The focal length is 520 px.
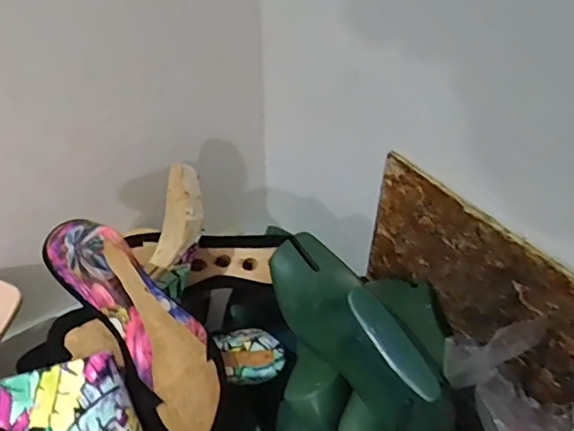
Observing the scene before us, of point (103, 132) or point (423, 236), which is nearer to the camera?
point (423, 236)

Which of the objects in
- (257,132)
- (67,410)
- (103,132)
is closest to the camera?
(67,410)

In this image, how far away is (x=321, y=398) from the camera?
0.467 m

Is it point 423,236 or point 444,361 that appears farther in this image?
point 423,236

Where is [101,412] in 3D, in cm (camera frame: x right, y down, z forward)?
(-14.3, 15.2, 40.0)

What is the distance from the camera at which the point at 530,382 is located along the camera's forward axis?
48.6 centimetres

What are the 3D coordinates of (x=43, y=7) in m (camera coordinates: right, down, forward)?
(-0.254, -0.217, 0.535)

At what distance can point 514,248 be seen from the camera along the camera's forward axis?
44.2 cm

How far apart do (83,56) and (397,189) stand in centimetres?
37.5

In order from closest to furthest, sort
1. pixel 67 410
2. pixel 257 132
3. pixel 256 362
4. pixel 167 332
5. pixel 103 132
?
pixel 67 410
pixel 167 332
pixel 256 362
pixel 103 132
pixel 257 132

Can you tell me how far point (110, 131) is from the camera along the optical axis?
61.6 centimetres

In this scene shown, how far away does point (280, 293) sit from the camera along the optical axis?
0.541 metres

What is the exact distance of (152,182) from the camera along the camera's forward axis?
666 millimetres

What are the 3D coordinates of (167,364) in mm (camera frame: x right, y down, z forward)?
(-102, 127, 443)

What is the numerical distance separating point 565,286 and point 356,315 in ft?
0.540

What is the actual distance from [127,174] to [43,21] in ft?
0.631

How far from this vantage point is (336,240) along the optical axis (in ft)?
2.334

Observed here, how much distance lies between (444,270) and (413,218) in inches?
2.37

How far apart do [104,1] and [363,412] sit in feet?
1.656

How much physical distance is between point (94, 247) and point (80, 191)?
0.228 meters

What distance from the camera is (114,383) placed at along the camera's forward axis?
0.414 m

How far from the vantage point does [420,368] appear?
0.397 meters

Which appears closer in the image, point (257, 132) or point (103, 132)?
point (103, 132)
